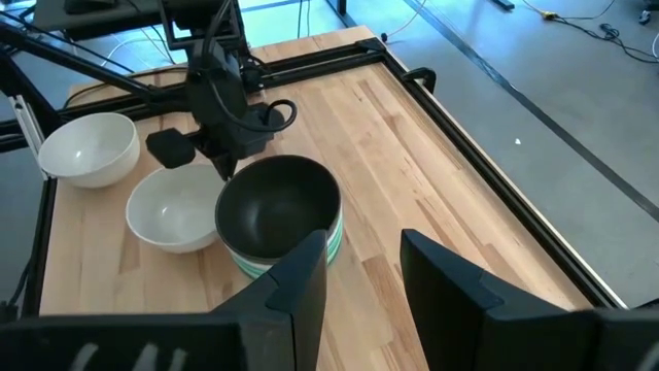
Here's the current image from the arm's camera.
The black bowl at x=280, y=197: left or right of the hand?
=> left
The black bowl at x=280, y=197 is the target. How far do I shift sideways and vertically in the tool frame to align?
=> 3.5 inches left; 4.8 inches down
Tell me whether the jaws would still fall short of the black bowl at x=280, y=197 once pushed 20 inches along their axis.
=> no
